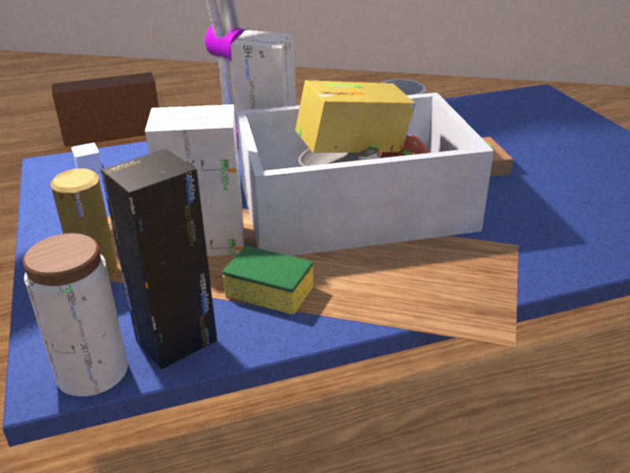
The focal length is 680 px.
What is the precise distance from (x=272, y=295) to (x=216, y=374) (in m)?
0.115

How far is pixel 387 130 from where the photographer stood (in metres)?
0.909

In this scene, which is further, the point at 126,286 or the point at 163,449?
the point at 163,449

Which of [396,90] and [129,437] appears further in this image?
[129,437]

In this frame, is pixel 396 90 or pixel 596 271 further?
pixel 396 90

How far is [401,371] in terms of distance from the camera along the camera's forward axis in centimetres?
189.6

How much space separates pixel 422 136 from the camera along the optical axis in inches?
40.69

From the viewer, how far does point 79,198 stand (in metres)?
0.756

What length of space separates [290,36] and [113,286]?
17.33 inches

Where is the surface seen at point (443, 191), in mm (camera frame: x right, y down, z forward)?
(164, -58, 864)

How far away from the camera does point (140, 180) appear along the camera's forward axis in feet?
1.982

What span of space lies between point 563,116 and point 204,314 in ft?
2.721

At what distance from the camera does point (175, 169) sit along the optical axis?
620 millimetres

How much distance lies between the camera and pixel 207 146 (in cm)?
78.5

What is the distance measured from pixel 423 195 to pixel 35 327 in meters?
0.488

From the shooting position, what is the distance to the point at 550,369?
1.897 meters

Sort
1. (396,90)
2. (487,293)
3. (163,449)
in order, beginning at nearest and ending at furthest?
(487,293)
(396,90)
(163,449)

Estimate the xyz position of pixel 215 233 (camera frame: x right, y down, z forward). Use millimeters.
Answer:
(-125, -3, 851)

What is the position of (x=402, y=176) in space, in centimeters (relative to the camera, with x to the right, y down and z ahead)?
(10.8, -7.4, 84.0)

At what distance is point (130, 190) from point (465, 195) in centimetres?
45.6

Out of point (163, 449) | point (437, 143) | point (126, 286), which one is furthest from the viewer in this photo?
point (163, 449)

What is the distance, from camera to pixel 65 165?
1.090 meters

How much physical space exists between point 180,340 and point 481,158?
0.430m
